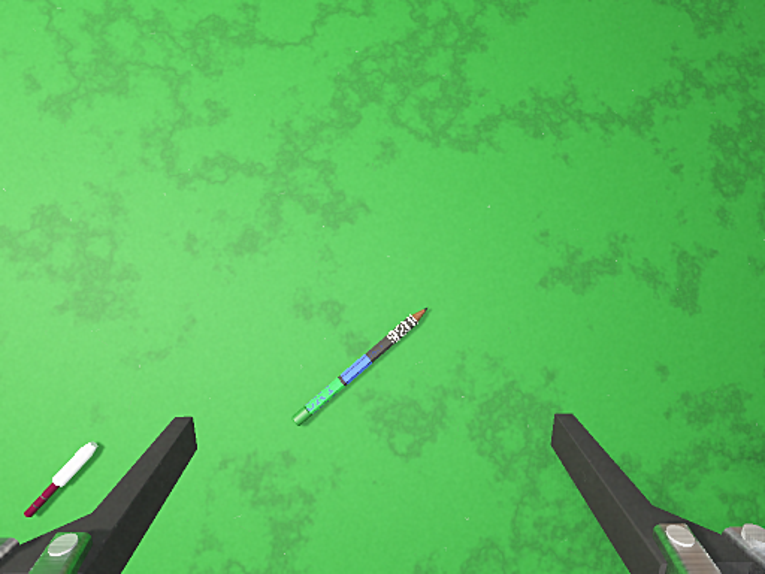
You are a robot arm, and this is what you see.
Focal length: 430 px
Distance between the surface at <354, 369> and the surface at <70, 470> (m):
0.218 m
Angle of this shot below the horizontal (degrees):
81°
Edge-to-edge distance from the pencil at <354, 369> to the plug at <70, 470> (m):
0.144 m
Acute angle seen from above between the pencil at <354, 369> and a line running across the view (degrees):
40°
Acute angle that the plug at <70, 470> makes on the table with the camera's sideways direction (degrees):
49°
